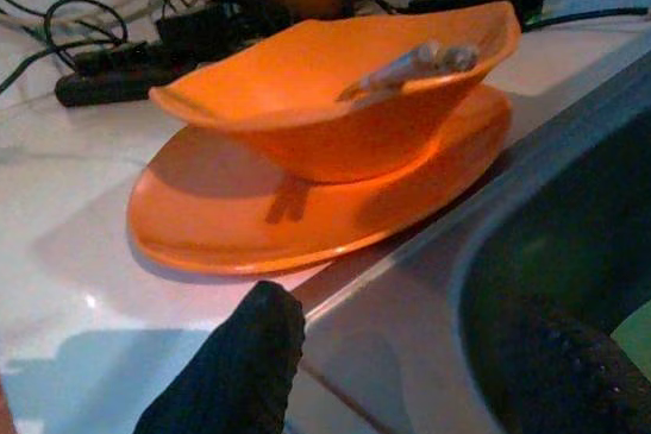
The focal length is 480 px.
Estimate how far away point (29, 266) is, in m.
0.28
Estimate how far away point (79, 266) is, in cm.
26.2
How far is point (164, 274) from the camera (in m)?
0.24
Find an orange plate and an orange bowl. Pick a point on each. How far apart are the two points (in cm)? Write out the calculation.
Orange plate: at (216, 208), depth ~ 27.3 cm
Orange bowl: at (270, 95), depth ~ 32.0 cm
Offset in the image plane ~ 8.5 cm
Depth offset = 32.0 - 27.3 = 4.7 cm
Total distance = sqrt(offset in the image plane**2 + depth offset**2) = sqrt(8.5**2 + 4.7**2) = 9.7 cm
